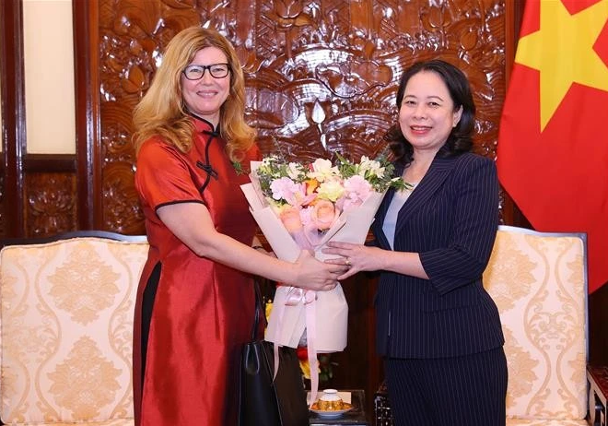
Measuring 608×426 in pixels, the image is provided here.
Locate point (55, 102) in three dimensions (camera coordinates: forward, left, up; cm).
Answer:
(363, 109, 48)

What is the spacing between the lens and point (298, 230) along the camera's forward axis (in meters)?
2.08

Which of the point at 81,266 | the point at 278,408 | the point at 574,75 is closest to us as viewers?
the point at 278,408

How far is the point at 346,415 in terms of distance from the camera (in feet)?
8.55

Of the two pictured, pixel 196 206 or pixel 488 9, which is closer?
pixel 196 206

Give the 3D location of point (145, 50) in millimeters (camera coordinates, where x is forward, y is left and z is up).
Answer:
(3572, 684, 700)

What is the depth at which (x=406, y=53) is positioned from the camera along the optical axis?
354 centimetres

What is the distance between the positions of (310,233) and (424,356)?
43cm

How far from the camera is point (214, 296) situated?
2.14 meters

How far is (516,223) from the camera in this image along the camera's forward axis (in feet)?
11.7

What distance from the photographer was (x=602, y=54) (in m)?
3.24

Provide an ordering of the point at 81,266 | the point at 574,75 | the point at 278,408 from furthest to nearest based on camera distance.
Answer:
the point at 574,75 → the point at 81,266 → the point at 278,408

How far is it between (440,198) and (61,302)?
4.41 feet

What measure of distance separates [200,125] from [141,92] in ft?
4.63

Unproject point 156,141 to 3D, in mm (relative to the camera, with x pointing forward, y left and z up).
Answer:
(2139, 381, 184)

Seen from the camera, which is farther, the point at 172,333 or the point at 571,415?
the point at 571,415

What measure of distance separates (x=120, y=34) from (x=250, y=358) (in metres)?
1.97

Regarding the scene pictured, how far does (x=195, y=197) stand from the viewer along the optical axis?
2.09m

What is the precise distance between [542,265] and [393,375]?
2.77ft

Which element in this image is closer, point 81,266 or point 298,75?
point 81,266

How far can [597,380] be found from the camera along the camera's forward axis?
8.72 ft

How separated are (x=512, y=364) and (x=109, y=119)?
197 cm

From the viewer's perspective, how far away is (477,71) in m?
3.54
